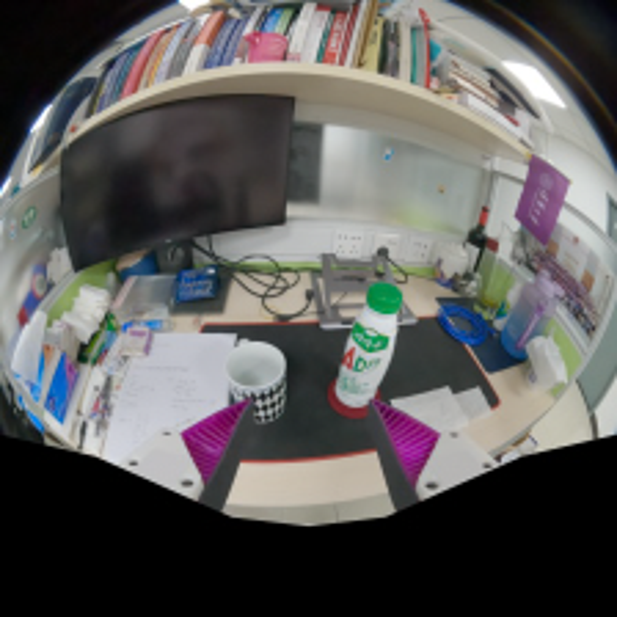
Who's farther from the camera here, the spot at pixel (218, 370) or the green-and-white bottle located at (367, 348)? Reply in plain English.
Comparing the green-and-white bottle located at (367, 348) and the spot at pixel (218, 370), the more distant object is the spot at pixel (218, 370).

Work out how far the dark mat located at (450, 367) is from the camera's viewpoint. Roughly is fine. Reply in plain English.
The dark mat located at (450, 367) appears at a camera distance of 0.42 m.

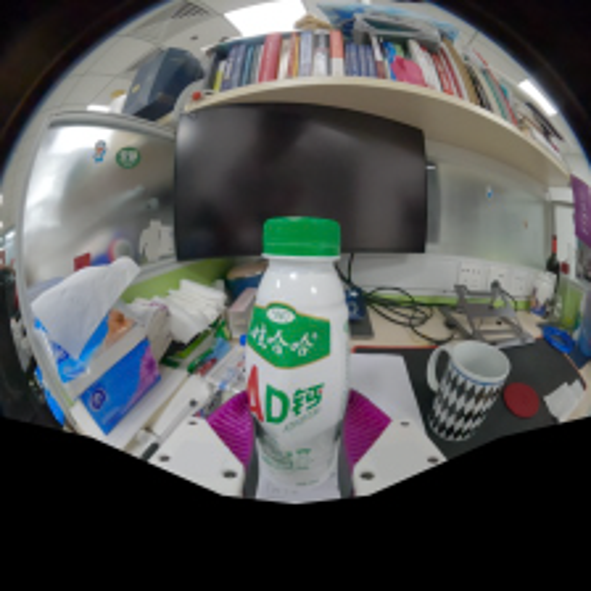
Who's farther from the camera here, the monitor located at (304, 178) or the green cap located at (304, 238)? Reply in plain English.
Comparing the green cap located at (304, 238) and the monitor located at (304, 178), the more distant object is the monitor.

Work out how far the mug located at (468, 386) is from the camera's viewpoint. Roughly is fine. Reply in plain English.
The mug located at (468, 386) appears at a camera distance of 0.16 m.

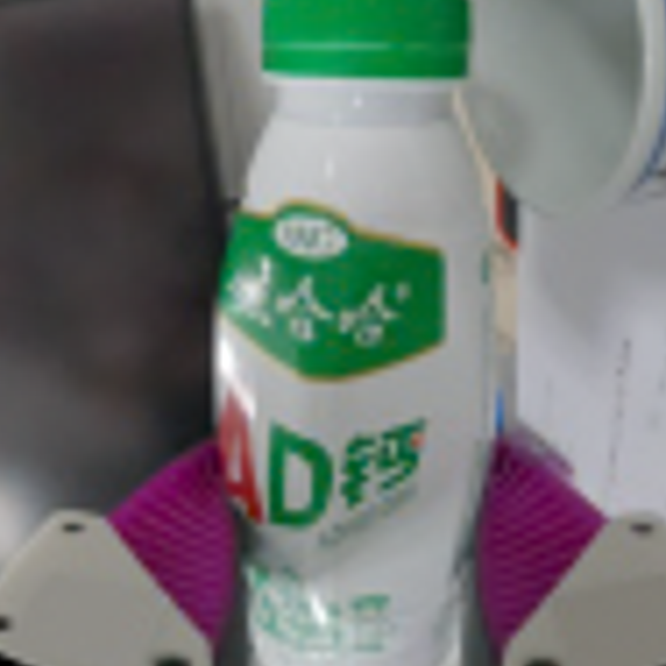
Who's farther from the camera here, the white bottle located at (357, 350) or the spot at pixel (584, 393)? Reply in plain English.
Comparing the spot at pixel (584, 393) and the white bottle located at (357, 350), the more distant object is the spot at pixel (584, 393).

Work out how far the spot at pixel (159, 456) is from the camera's viewpoint. Roughly is fine. Reply in plain English.
The spot at pixel (159, 456) appears at a camera distance of 0.46 m.

